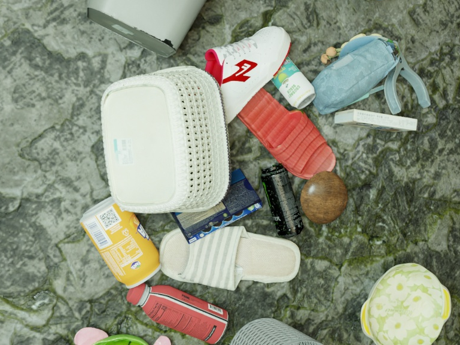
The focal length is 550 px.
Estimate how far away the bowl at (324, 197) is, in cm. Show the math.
Edges: (324, 171), (324, 223)
True size across the view ~ 10.3 cm
Size in the image = 223 - 171 = 52 px
Distance from the camera = focal length * true size / size in the image = 550 * 10.3 / 52 = 108.9 cm
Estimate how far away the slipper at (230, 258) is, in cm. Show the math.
Edges: (159, 258), (301, 258)
True size across the view ~ 25.9 cm
Size in the image = 301 - 159 = 142 px
Distance from the camera = focal length * true size / size in the image = 550 * 25.9 / 142 = 100.3 cm
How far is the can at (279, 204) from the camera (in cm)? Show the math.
Edges: (271, 166), (292, 236)
True size across the view ~ 14.0 cm
Size in the image = sqrt((292 - 271)**2 + (236 - 166)**2) = 73 px
Distance from the camera = focal length * true size / size in the image = 550 * 14.0 / 73 = 105.5 cm
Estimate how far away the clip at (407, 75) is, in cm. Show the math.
Edges: (399, 49), (393, 114)
True size across the view ~ 14.0 cm
Size in the image = sqrt((399 - 393)**2 + (114 - 49)**2) = 65 px
Distance from the camera = focal length * true size / size in the image = 550 * 14.0 / 65 = 118.5 cm
